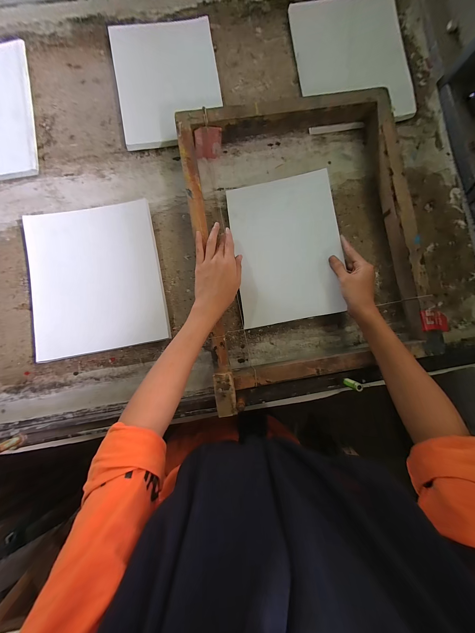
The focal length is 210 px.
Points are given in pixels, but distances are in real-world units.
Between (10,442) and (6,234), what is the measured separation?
0.382m

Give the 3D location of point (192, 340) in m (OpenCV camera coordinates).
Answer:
(-0.066, 0.036, 0.313)

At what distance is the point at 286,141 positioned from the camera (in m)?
0.446

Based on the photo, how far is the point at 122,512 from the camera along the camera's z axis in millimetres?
183

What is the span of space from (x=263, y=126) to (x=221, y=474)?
0.570 meters

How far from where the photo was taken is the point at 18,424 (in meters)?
0.393

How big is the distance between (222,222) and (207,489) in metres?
0.411

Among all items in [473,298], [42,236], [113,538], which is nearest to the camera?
[113,538]

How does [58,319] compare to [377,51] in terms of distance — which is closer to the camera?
[58,319]

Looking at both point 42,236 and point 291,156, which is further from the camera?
point 291,156

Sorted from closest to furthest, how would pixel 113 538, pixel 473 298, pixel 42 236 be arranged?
pixel 113 538 → pixel 42 236 → pixel 473 298

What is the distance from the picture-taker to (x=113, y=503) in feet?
0.622

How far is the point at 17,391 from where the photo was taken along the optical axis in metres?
0.402

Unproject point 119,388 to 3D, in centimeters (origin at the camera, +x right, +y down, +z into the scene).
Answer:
(-22.3, 13.6, 40.4)

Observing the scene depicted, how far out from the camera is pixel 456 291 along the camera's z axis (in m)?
0.429

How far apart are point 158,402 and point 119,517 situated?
0.372 feet

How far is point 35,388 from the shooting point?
0.398 meters

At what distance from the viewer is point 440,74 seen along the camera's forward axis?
2.255 feet

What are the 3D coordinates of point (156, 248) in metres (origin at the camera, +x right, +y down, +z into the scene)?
(-0.157, -0.132, 0.416)

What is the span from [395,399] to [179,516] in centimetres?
32.7

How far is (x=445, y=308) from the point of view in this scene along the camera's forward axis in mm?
425

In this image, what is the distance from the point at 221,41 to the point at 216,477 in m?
0.787

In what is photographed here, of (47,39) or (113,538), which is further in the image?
(47,39)
